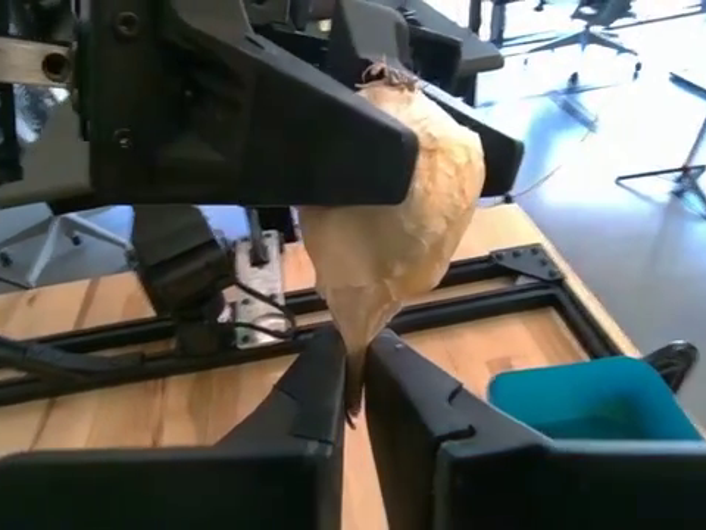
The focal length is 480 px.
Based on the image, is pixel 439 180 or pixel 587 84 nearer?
pixel 439 180

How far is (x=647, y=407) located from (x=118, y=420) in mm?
460

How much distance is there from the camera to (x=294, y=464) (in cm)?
3.4

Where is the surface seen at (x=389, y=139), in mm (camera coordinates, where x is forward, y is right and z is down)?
(84, 6, -22)

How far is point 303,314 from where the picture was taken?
1.703ft

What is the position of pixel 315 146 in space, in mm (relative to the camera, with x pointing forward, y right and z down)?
(88, -7, -22)

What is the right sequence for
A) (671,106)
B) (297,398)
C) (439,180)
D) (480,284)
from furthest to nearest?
(671,106) > (480,284) > (439,180) > (297,398)

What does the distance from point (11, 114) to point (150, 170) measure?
4.1 centimetres

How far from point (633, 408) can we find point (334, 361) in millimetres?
399

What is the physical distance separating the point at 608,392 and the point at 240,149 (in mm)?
404

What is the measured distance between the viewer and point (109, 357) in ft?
1.543

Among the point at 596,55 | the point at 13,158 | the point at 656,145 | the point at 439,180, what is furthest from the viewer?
the point at 596,55

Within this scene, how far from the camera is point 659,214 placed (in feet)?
6.639

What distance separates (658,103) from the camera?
9.072 feet

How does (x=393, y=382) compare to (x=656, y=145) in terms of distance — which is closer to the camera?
(x=393, y=382)

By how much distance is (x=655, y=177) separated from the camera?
2229 mm

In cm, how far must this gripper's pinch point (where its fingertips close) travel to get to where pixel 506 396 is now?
31.6

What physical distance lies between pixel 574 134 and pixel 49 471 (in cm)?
289.8

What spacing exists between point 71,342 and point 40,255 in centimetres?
165.9

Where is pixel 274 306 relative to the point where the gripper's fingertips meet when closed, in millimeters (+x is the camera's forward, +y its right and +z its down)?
(396, -87, 26)

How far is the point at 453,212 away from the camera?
9.2cm

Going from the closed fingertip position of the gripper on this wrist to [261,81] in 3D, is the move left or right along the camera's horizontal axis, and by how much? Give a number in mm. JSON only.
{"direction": "left", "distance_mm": 19}

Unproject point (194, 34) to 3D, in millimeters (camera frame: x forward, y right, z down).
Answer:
(89, -31, -44)

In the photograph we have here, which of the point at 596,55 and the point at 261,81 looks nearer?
the point at 261,81

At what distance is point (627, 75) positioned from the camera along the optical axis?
3.031 meters

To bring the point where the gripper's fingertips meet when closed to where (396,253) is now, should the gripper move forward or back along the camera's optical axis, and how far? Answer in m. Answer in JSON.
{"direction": "back", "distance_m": 0.020}

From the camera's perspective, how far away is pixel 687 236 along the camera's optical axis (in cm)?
190.7
